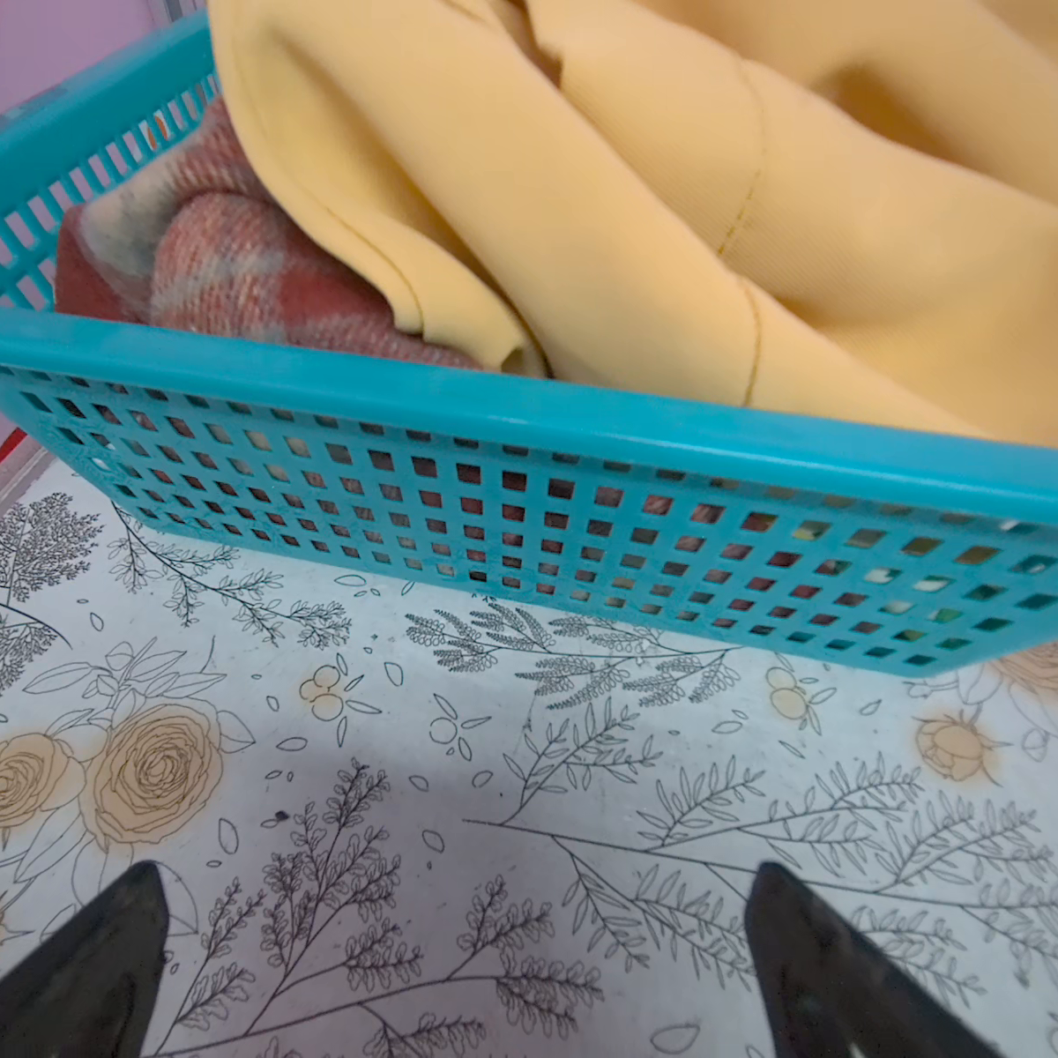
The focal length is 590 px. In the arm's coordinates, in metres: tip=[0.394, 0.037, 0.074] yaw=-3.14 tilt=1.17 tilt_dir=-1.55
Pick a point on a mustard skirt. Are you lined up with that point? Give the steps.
Mustard skirt: at (738, 200)
Going straight down, the gripper lands at: (469, 963)
Gap right in the picture ≈ 0.056 m
Gap up in the picture ≈ 0.097 m
Picture right, in the arm's axes = (cos(yaw), sin(yaw)) = (cos(-3.14), sin(-3.14)) = (-1.000, -0.002)
Picture up, in the arm's axes = (-sin(yaw), cos(yaw)) = (0.002, -1.000)
Move = gap right · picture right + gap up · picture up = 0.056 · (-1.000, -0.002) + 0.097 · (0.002, -1.000) = (-0.056, -0.097) m
Goal = tip + move = (0.394, 0.037) + (-0.056, -0.097) = (0.338, -0.060) m
Length of the move = √((-0.056)² + (-0.097)²) = 0.112 m
Lined up (within 0.02 m)? 0.112 ≥ 0.02, so no
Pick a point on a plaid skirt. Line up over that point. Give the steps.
Plaid skirt: at (235, 266)
Going straight down, the gripper lands at: (469, 963)
Gap right in the picture ≈ -0.043 m
Gap up in the picture ≈ 0.098 m
Picture right, in the arm's axes = (cos(yaw), sin(yaw)) = (cos(-3.14), sin(-3.14)) = (-1.000, -0.002)
Picture up, in the arm's axes = (-sin(yaw), cos(yaw)) = (0.002, -1.000)
Move = gap right · picture right + gap up · picture up = -0.043 · (-1.000, -0.002) + 0.098 · (0.002, -1.000) = (0.043, -0.098) m
Goal = tip + move = (0.394, 0.037) + (0.043, -0.098) = (0.437, -0.061) m
Length of the move = √(0.043² + (-0.098)²) = 0.107 m
Lined up before moving (within 0.02 m)? 0.107 ≥ 0.02, so no
